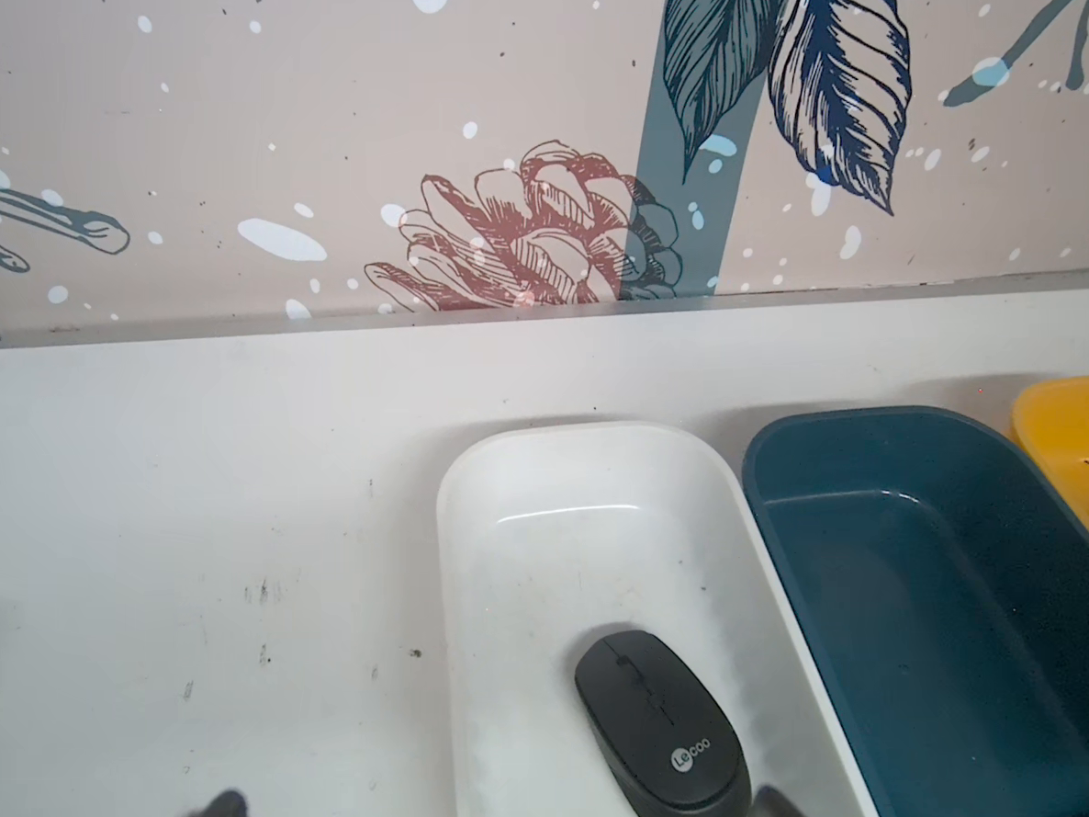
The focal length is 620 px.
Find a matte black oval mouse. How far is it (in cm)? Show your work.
Position in the image: (666, 735)
Edge pixels: (609, 768), (720, 708)
Span in the image = √((720 - 609)² + (768 - 708)²) = 126 px
True span ≈ 5.9 cm
Depth = focal length · true span / span in the image = 620 · 5.9 / 126 = 29.0 cm
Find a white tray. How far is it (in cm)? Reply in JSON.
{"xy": [592, 520], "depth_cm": 38.8}
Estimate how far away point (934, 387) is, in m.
0.468
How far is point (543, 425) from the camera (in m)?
0.443
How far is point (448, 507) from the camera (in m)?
0.325
